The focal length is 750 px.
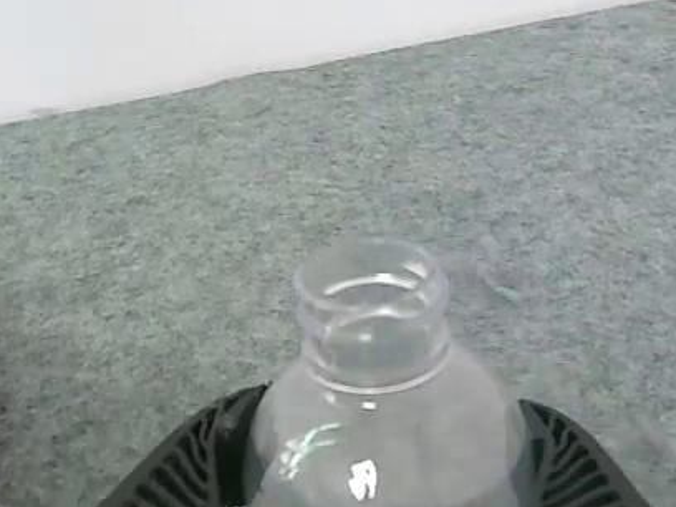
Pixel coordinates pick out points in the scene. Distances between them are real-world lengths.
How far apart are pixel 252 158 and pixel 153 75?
0.089 meters

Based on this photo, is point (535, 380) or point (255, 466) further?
point (535, 380)

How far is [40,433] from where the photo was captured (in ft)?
0.930

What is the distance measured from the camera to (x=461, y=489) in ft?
0.344

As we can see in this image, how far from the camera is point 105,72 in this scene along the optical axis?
0.416 metres

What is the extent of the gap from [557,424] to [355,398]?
3.2 centimetres

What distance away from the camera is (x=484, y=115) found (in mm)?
379

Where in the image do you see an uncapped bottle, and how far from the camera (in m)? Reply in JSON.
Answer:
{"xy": [371, 318], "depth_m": 0.106}

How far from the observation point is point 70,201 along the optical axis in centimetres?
36.7

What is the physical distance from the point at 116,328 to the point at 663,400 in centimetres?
21.3

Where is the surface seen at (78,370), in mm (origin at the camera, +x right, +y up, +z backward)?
(-100, -46, -300)

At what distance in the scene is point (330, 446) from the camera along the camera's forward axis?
0.355ft

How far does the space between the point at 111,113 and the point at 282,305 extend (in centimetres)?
17.2

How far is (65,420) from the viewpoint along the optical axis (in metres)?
0.286

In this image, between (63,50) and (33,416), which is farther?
(63,50)

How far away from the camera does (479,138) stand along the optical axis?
1.202 ft

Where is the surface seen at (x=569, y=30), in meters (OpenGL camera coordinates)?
(0.133, 0.129, -0.424)

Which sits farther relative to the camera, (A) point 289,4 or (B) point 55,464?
(A) point 289,4
